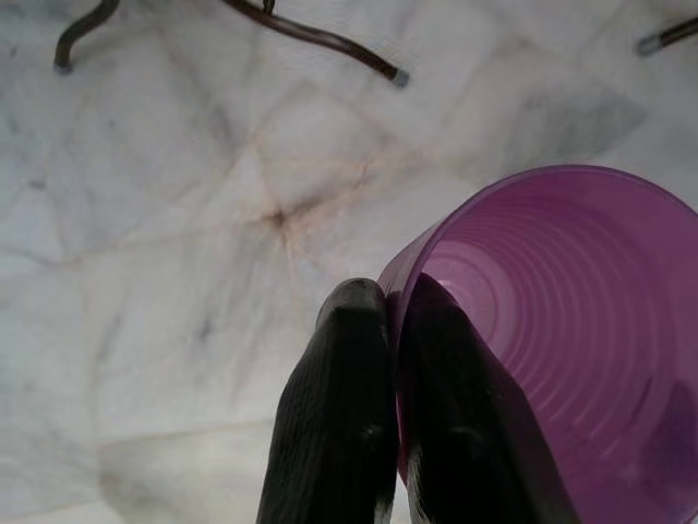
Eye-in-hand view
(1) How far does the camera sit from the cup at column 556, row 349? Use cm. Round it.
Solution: 14 centimeters
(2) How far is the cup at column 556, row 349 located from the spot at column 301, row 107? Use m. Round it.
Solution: 0.73 meters
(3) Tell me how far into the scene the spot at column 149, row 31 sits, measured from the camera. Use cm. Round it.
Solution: 86 centimeters
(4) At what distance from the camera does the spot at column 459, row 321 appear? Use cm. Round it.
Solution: 7 centimeters
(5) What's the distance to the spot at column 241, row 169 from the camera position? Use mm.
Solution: 780 millimeters
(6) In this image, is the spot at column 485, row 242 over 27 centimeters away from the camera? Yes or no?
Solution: no
